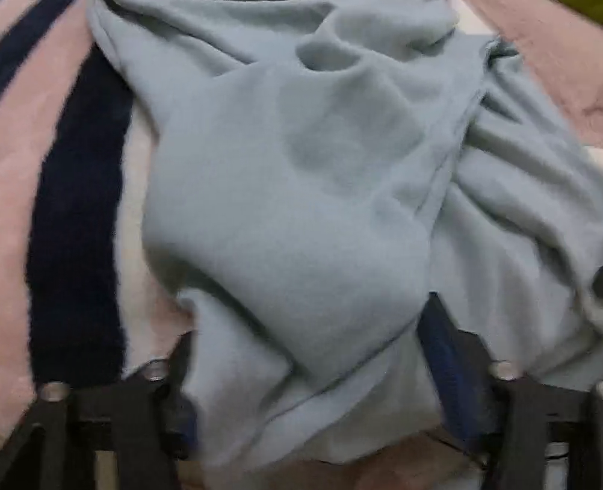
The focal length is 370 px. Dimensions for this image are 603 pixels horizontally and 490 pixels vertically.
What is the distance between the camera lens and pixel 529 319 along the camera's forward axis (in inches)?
5.85

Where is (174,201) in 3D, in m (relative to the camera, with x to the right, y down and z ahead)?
(-0.038, -0.012, 0.106)

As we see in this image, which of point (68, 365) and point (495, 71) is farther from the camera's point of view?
point (495, 71)

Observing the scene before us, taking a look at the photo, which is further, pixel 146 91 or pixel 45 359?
pixel 146 91

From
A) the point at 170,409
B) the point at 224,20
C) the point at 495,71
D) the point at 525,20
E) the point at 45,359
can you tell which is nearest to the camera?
the point at 170,409

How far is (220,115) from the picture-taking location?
126 millimetres

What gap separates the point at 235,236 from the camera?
0.102 metres

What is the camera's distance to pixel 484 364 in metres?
0.080

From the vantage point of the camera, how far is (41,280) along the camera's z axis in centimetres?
9.7

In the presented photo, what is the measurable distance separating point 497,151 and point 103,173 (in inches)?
7.76

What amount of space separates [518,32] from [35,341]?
20.70 inches

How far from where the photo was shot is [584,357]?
15.9cm

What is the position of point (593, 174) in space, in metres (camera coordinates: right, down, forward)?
(0.191, -0.041, 0.183)

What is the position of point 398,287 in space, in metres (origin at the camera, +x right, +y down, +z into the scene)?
(0.028, 0.013, 0.105)

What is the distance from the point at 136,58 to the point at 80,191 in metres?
0.077

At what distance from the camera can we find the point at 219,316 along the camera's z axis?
9.9 cm

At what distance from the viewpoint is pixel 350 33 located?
0.615ft

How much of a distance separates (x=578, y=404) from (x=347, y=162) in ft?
0.368

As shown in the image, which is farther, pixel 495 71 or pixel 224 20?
pixel 495 71

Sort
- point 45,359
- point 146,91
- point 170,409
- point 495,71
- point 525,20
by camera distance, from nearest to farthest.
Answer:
1. point 170,409
2. point 45,359
3. point 146,91
4. point 495,71
5. point 525,20

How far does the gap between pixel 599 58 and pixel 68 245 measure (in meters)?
0.488

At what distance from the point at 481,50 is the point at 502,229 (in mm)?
183

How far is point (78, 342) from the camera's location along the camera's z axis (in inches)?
3.89
